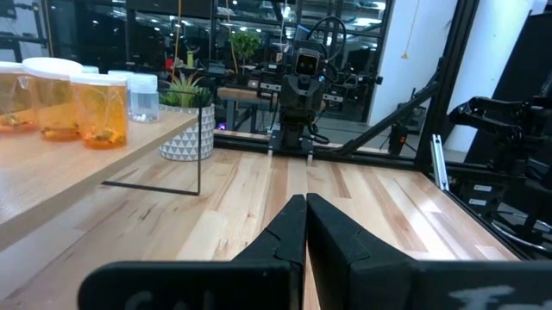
The spot at pixel (403, 39) lies at roughly 367.2 centimeters from the camera.
The distance from the camera to the spot at pixel (90, 58) is 329.7 centimeters.
Looking at the spot at pixel (387, 70) and the spot at pixel (304, 222), what sits nearer the lens is the spot at pixel (304, 222).
The spot at pixel (397, 178) and the spot at pixel (205, 168) are 46.2 centimeters apart.
Between the spot at pixel (205, 168) and the spot at pixel (272, 209), the lens is nearest to the spot at pixel (272, 209).
The z-distance from the camera to the spot at pixel (397, 178) is 69.2 centimeters.
